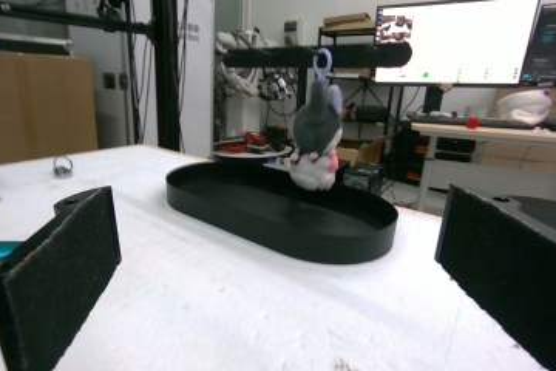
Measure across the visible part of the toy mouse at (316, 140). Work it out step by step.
Physical span ≈ 13.2 cm
Edge pixels: (312, 189), (322, 74)
Apparent span = √((322 - 312)² + (189 - 74)²) = 115 px
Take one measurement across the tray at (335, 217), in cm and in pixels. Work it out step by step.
Physical span ≈ 25.1 cm
Edge pixels: (168, 186), (392, 238)
Apparent span = √((392 - 168)² + (238 - 186)²) = 230 px
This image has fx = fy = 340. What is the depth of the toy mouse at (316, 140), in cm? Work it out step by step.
Distance = focal length × physical span / apparent span = 340 × 13.2 / 115 = 39.0 cm
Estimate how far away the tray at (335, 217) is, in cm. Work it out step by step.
Distance = focal length × physical span / apparent span = 340 × 25.1 / 230 = 37.1 cm
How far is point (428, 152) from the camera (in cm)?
162.3
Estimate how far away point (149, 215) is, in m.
0.391
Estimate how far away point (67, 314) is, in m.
0.068
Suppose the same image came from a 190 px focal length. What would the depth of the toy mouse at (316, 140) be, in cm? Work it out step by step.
Distance = focal length × physical span / apparent span = 190 × 13.2 / 115 = 21.8 cm
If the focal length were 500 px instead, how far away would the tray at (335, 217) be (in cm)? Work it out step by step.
Distance = focal length × physical span / apparent span = 500 × 25.1 / 230 = 54.6 cm
